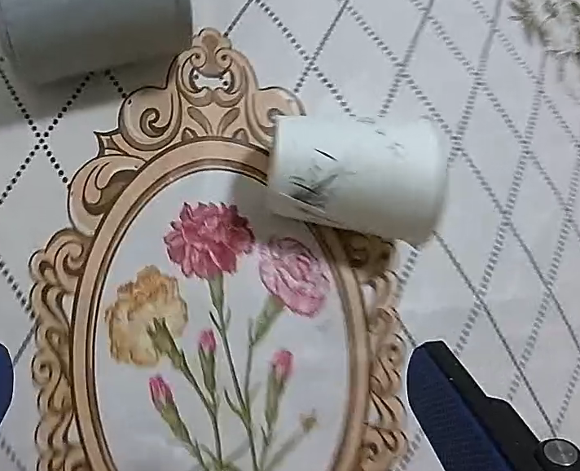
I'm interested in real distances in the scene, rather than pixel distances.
The spot at pixel column 367, row 53 and the spot at pixel column 410, row 6 are 6.5 cm apart.
The camera sees the spot at pixel column 410, row 6 at a depth of 34.9 cm.
For the spot at pixel column 267, row 126 versus the spot at pixel column 130, row 36, closer to the camera is the spot at pixel column 130, row 36.
The distance separating the spot at pixel column 72, row 420 and the spot at pixel column 496, row 387 is roughly 26.4 cm.
Along the camera's viewing axis, the spot at pixel column 496, row 387 is 30.8 cm out.
